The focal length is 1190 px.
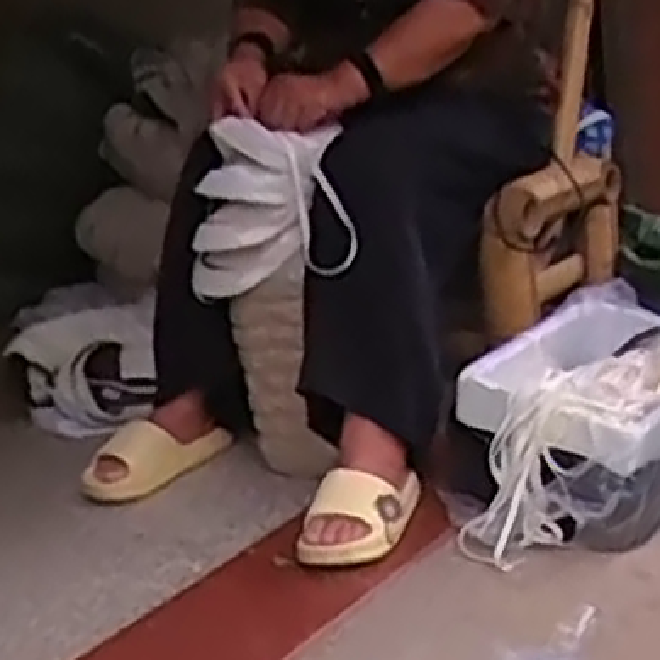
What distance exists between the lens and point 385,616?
4.027 ft

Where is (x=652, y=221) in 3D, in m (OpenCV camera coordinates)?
(0.502, -0.169, 1.853)

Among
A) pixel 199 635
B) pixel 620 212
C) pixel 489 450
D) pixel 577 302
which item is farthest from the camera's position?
pixel 620 212

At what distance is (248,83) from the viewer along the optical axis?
150.9cm

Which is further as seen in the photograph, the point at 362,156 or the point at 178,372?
the point at 178,372

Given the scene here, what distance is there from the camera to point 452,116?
1582mm

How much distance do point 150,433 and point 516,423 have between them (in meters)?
0.537

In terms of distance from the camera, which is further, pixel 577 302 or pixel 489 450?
pixel 577 302

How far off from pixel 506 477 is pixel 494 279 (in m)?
0.375

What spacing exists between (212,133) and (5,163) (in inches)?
37.68

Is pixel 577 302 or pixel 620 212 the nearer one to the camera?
pixel 577 302

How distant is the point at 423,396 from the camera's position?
1.521 meters

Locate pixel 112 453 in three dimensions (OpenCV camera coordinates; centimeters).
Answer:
(-28.6, 16.8, 162.2)

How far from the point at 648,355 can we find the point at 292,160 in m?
0.494

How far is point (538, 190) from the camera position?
5.384 ft

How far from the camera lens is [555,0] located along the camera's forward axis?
1.676 m

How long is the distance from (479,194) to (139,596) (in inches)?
26.89

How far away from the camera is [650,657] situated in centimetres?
115.0

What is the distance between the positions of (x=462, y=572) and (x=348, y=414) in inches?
10.18

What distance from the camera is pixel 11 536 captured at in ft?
5.109

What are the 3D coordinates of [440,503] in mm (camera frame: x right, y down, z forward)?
(133, 209, 1428)

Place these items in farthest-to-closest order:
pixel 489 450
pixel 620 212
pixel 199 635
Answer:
pixel 620 212
pixel 489 450
pixel 199 635

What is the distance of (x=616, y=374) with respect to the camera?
4.801 ft
